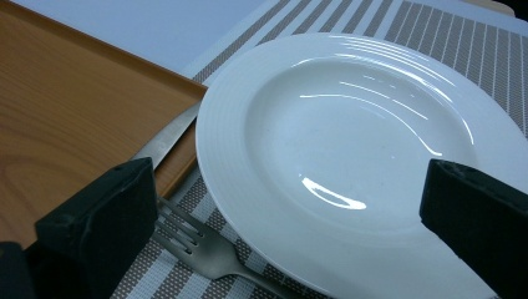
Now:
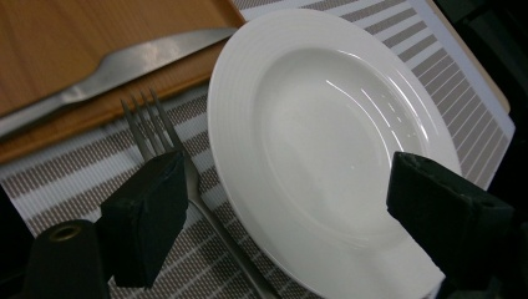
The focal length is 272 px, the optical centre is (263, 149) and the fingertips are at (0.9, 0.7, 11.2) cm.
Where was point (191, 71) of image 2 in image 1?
[184, 155]
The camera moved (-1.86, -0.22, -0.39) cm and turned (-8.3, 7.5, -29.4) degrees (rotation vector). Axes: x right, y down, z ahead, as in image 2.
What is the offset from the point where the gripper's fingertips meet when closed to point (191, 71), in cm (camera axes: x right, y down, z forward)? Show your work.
Same point in image 1: (184, 155)
Lens distortion: small
Corrected for the turn = (184, 155) rotated by (8.3, -7.5, 29.4) degrees = (161, 65)
Disparity in x = 161 − 191 = -30 px
Pixels from centre = 161 − 263 = -102 px
Depth = (focal length × move right − pixels from centre × move ahead) / disparity = (272 × (-1.86) − (-102) × (-0.39)) / (-30) = (-505.92 − 39.78) / (-30) = -545.7 / (-30) = 18.2 cm
Right of the camera = (x − centre x) × depth / focal length = (191 − 263) × 18.2 / 272 = -4.8 cm
Down from the camera = (y − centre y) × depth / focal length = (71 − 149) × 18.2 / 272 = -5.2 cm
From the fingertips = (right, down, depth) − fingertips = (-4.8, -5.2, 18.2) − (0.9, 0.7, 11.2) = (-5.7, -5.9, 7.0) cm
Would the fingertips close on that exact spot? no
